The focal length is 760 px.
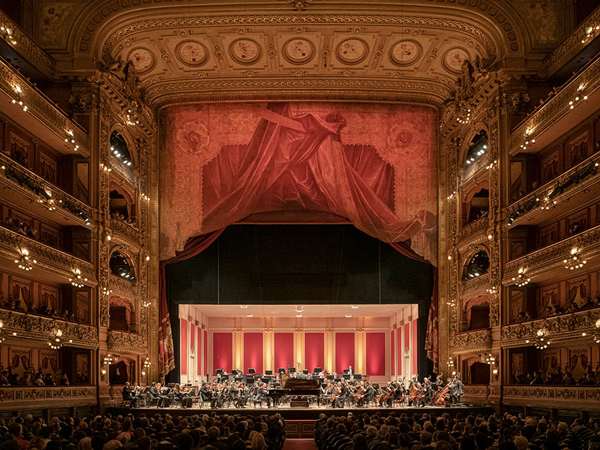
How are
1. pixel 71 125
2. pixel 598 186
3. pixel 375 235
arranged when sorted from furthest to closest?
pixel 375 235, pixel 71 125, pixel 598 186

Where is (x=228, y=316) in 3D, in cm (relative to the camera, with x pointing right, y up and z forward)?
(-399, -512, 4260)

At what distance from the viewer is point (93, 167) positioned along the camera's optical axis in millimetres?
27591

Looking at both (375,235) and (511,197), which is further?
(375,235)

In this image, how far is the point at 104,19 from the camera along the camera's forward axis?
27609 millimetres

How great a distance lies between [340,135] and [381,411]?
13.2 metres

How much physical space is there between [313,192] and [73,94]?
11.1 meters

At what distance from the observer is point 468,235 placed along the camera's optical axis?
30436mm

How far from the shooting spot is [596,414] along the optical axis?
20773 millimetres

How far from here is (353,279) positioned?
116 ft

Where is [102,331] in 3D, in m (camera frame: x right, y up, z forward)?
(-7.05, -3.80, 27.06)

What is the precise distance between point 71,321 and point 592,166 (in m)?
16.9

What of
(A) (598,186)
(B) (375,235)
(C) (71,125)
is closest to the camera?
(A) (598,186)

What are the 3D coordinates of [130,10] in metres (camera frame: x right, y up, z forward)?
(-6.11, 7.76, 27.40)

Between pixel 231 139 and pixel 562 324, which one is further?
pixel 231 139

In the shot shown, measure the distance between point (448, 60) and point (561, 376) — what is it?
45.3 feet

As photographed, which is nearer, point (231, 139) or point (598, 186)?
point (598, 186)

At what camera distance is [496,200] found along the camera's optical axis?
90.1 ft

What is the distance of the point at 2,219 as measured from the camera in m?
23.8

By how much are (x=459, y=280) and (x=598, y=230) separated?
10.8m

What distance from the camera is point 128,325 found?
103 feet

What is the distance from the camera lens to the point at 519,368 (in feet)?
86.0

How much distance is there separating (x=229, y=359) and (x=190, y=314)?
6.42 metres
